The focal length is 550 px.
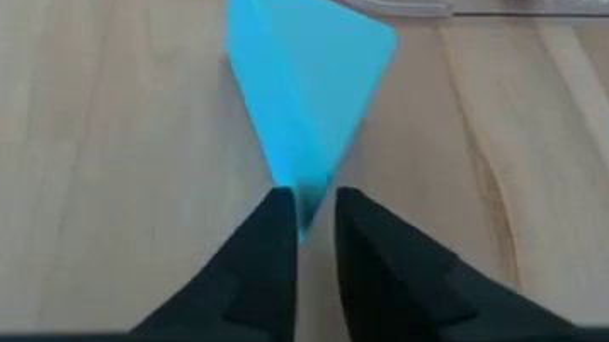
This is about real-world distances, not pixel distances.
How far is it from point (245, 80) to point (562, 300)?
0.081 meters

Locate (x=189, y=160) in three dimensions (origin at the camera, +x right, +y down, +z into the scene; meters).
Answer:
(-0.025, -0.002, 0.120)

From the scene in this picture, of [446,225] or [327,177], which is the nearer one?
[327,177]

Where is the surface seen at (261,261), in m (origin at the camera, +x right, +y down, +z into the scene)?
(-0.006, 0.012, 0.073)

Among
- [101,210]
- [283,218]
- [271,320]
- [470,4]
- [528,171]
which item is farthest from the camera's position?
[470,4]

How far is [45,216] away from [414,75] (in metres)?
0.096

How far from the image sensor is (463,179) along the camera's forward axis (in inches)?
5.10

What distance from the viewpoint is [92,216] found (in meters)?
0.109

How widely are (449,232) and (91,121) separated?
8.3 centimetres

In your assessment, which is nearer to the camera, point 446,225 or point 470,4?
point 446,225

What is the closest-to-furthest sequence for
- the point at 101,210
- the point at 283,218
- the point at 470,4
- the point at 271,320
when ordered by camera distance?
the point at 271,320 < the point at 283,218 < the point at 101,210 < the point at 470,4

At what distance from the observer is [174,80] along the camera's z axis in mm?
132

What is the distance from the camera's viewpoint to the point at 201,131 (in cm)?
12.5

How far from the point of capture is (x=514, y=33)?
16.2 centimetres

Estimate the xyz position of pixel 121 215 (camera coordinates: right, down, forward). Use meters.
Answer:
(-0.037, 0.009, 0.111)

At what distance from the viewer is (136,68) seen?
13.2 centimetres

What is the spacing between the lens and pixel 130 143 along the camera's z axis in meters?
0.120

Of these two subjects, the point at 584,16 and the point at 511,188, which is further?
the point at 584,16

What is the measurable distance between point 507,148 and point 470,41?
37 millimetres

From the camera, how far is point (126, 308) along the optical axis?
10.1 centimetres

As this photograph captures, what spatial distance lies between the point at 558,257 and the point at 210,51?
94 mm

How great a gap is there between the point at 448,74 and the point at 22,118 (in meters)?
0.107

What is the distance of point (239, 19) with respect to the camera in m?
0.122
